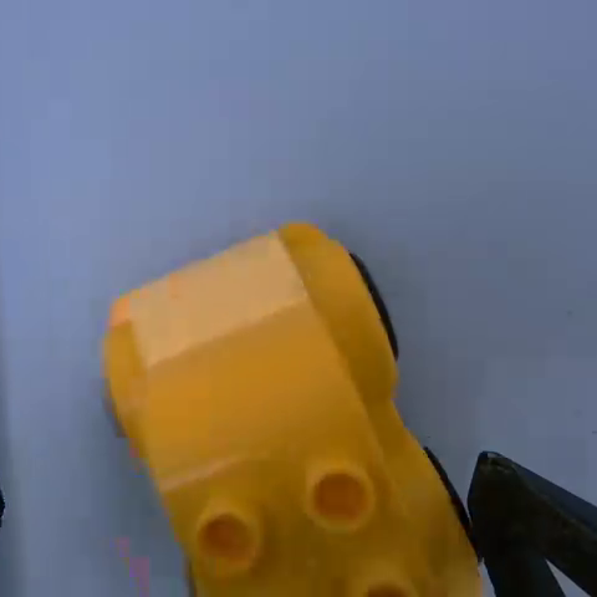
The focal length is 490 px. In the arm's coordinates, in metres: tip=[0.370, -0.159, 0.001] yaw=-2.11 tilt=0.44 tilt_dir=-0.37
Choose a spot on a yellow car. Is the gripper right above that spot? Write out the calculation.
Yellow car: at (246, 403)
Going straight down, the gripper lands at: (233, 483)
Gap right in the picture ≈ 0.003 m
Gap up in the picture ≈ 0.018 m
Picture right, in the arm's axes = (cos(yaw), sin(yaw)) = (cos(-2.11), sin(-2.11)) = (-0.513, -0.858)
Picture up, in the arm's axes = (-sin(yaw), cos(yaw)) = (0.858, -0.513)
Move = gap right × picture right + gap up × picture up = 0.003 × (-0.513, -0.858) + 0.018 × (0.858, -0.513) = (0.014, -0.012) m
New position = tip + move = (0.370, -0.159) + (0.014, -0.012) = (0.384, -0.171) m
Distance to move = √(0.014² + (-0.012)²) = 0.018 m
Lined up (within 0.02 m)? 0.018 < 0.02, so yes
